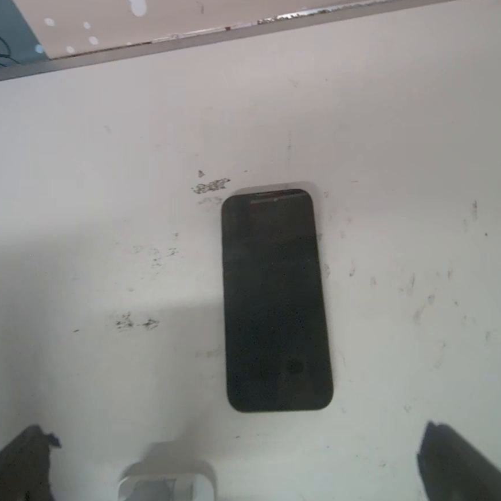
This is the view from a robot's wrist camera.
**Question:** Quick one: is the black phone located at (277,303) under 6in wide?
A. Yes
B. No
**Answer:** A. Yes

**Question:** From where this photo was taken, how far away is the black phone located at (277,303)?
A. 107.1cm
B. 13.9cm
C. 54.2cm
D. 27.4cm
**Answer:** D. 27.4cm

